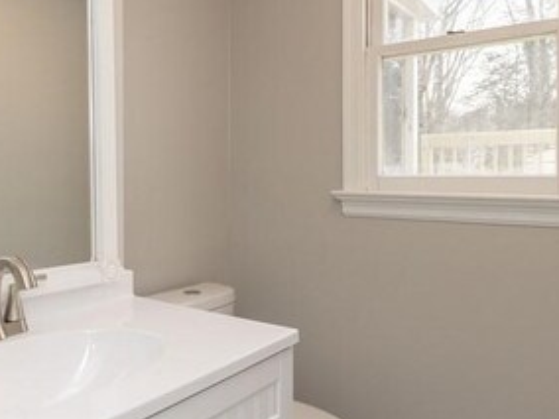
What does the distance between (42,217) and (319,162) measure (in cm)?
109

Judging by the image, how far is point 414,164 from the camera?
1882 mm

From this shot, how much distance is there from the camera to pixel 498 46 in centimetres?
171

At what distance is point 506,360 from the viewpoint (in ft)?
5.63

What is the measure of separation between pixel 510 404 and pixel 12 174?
1.56m

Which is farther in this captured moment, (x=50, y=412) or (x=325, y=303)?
(x=325, y=303)

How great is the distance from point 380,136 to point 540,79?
52 cm

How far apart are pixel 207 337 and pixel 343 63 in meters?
1.20

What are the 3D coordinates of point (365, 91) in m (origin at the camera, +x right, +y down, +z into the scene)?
(0.30, -0.43, 1.90)

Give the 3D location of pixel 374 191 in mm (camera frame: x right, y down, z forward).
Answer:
(325, -71, 1899)

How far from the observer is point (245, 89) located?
2.14m

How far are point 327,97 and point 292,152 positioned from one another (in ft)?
0.83

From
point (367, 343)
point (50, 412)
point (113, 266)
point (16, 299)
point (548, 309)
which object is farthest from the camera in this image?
point (367, 343)

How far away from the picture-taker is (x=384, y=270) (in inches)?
74.4

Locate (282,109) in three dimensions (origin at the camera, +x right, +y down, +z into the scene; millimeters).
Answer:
(3, -402, 2060)

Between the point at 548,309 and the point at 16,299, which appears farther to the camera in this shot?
the point at 548,309

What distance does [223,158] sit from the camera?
7.10 feet

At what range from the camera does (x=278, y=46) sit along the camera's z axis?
80.6 inches

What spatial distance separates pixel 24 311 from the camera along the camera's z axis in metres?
1.10

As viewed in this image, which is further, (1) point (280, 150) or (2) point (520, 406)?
(1) point (280, 150)

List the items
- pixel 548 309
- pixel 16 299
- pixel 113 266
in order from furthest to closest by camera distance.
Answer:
pixel 548 309
pixel 113 266
pixel 16 299

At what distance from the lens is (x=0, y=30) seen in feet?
3.66

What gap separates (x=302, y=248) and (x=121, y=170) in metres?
0.88
